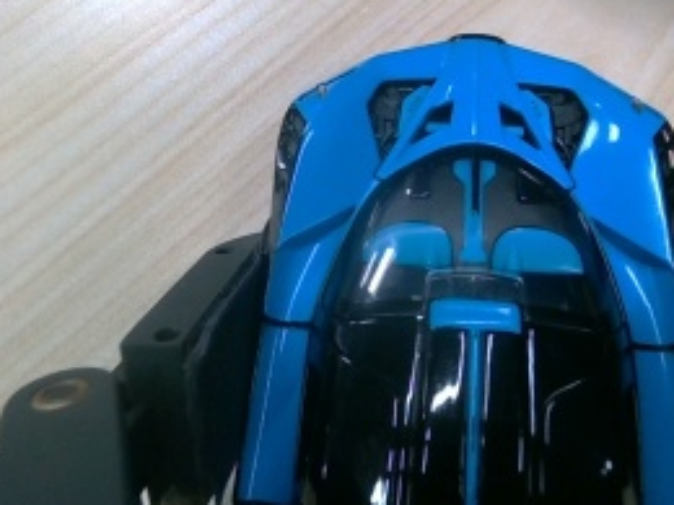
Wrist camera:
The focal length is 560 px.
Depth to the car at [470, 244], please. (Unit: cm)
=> Roughly 7.5 cm from the viewpoint.
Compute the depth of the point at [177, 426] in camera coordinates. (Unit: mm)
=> Somewhere near 66 mm.
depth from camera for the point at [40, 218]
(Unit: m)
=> It's 0.123 m away.
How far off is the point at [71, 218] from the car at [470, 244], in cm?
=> Around 8.6 cm.
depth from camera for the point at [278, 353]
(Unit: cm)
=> 7.7 cm or so.
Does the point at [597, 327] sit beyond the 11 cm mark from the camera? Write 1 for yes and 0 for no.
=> 0
